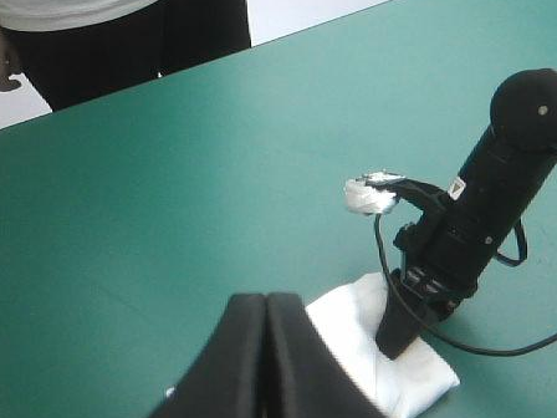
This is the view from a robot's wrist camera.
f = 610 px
how far past the spot at pixel (x=372, y=156) is the spot at pixel (x=85, y=69), depth-wise
Answer in inches. Roughly 5.3 inches.
Tell me how far into the scene the T-shirt at pixel (x=405, y=380) sits, measured from the camera. Answer in inches. Roughly 20.7 inches.
What's the depth to the spot at pixel (x=346, y=148)? Answer in inches. Roughly 27.0 inches.
checking depth order, the spot at pixel (x=165, y=120) or the spot at pixel (x=148, y=370) nearer the camera? The spot at pixel (x=148, y=370).
What's the distance from my viewpoint to the spot at pixel (x=428, y=336)? Answer in inches. Roughly 21.8 inches.
What's the distance to the spot at pixel (x=165, y=220) from the camera position? Answer in inches. Roughly 24.7 inches.
